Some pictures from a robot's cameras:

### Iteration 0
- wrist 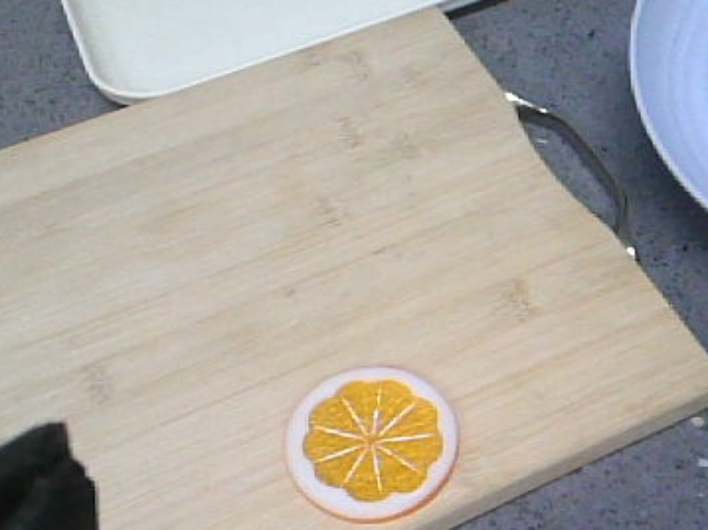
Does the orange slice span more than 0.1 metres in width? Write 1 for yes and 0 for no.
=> 0

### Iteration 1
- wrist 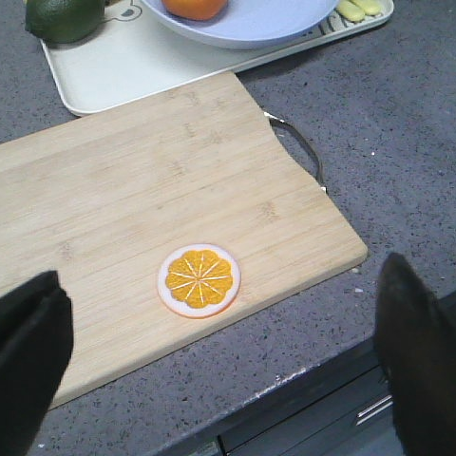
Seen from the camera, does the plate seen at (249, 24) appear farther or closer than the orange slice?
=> farther
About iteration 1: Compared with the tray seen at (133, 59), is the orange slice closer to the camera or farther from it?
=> closer
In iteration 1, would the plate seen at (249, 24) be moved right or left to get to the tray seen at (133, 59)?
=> left
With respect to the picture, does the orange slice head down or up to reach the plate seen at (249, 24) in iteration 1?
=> up
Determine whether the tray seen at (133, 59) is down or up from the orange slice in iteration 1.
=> up
